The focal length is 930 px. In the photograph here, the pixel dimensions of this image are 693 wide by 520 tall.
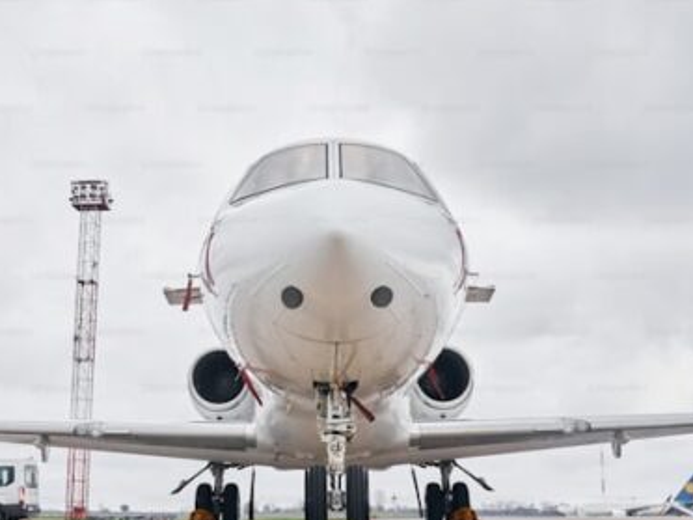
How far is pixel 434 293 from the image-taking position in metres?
6.97

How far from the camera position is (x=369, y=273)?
6159 millimetres

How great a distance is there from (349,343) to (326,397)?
1235 millimetres

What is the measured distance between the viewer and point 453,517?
52.8 ft

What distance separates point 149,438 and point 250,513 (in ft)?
9.60

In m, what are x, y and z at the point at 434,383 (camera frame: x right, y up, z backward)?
(1.34, -1.87, -14.05)

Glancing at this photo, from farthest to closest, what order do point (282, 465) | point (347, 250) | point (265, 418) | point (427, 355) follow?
1. point (282, 465)
2. point (265, 418)
3. point (427, 355)
4. point (347, 250)

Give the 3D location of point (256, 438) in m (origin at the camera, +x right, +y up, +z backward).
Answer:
(-1.15, -2.27, -11.70)

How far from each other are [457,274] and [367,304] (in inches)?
55.6

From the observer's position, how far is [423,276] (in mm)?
6700

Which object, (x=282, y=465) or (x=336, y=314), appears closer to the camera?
(x=336, y=314)

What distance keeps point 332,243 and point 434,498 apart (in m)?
11.4

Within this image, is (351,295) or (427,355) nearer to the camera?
(351,295)

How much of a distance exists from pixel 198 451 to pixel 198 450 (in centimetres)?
25

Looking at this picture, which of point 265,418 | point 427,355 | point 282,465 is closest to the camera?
point 427,355

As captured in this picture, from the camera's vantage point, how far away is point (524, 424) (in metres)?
12.5

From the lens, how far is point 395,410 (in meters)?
10.9

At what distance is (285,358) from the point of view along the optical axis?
7355 mm

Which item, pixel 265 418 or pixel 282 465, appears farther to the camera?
pixel 282 465

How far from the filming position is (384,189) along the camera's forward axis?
279 inches

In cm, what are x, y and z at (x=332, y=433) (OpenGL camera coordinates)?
(-12, -145, -772)

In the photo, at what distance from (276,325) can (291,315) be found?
0.27m

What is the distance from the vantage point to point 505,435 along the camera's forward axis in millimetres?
12679
